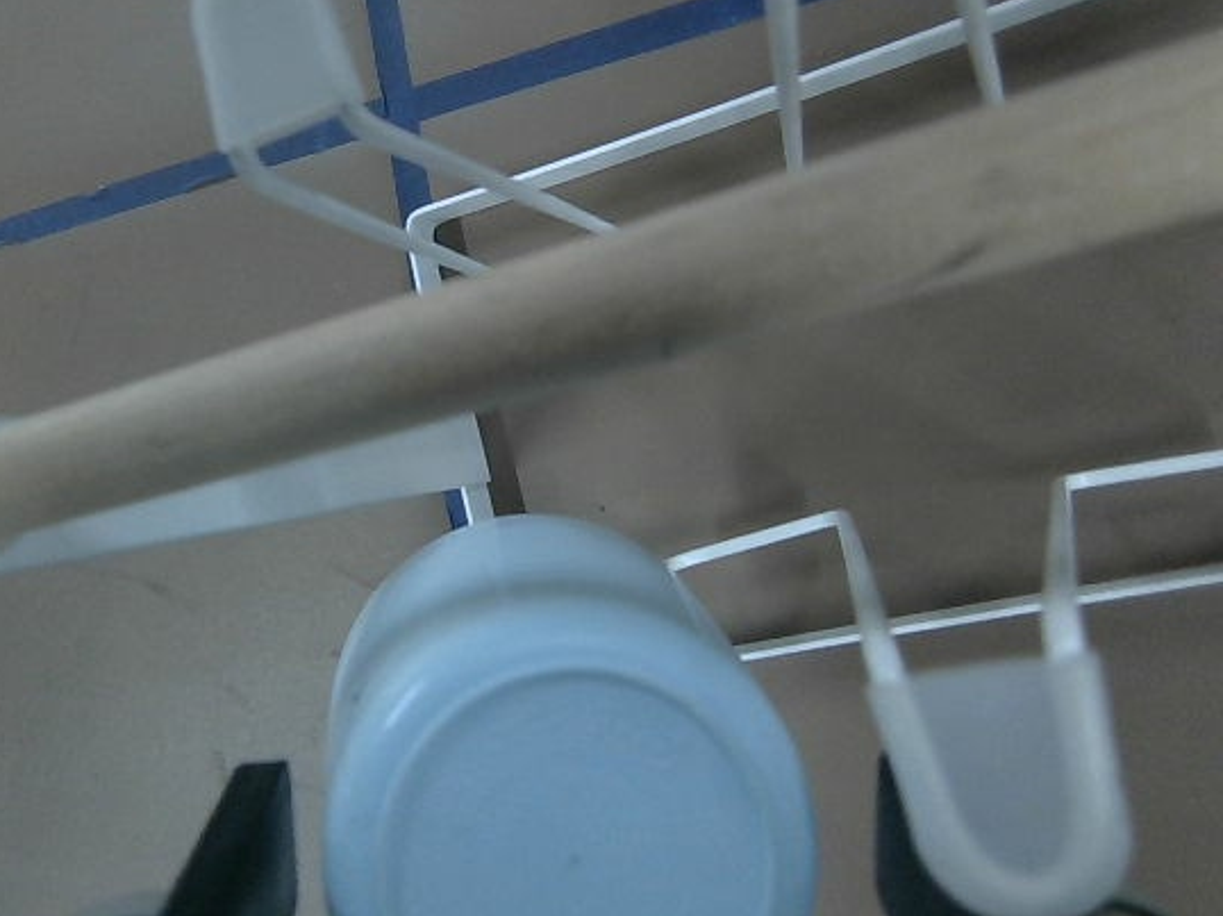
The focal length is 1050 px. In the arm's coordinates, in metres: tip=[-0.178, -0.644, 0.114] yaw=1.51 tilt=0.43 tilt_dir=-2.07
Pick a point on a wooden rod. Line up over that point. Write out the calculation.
Wooden rod: at (633, 353)
Going straight down, the gripper lands at: (579, 797)
Gap right in the picture ≈ 0.028 m
Gap up in the picture ≈ 0.059 m
Picture right, in the arm's axes = (cos(yaw), sin(yaw)) = (cos(1.51), sin(1.51)) = (0.061, 0.998)
Picture up, in the arm's axes = (-sin(yaw), cos(yaw)) = (-0.998, 0.061)
Move = gap right · picture right + gap up · picture up = 0.028 · (0.061, 0.998) + 0.059 · (-0.998, 0.061) = (-0.057, 0.032) m
New position = tip + move = (-0.178, -0.644) + (-0.057, 0.032) = (-0.235, -0.612) m
Length of the move = √((-0.057)² + 0.032²) = 0.065 m
Already lined up (within 0.02 m)? 0.065 ≥ 0.02, so no
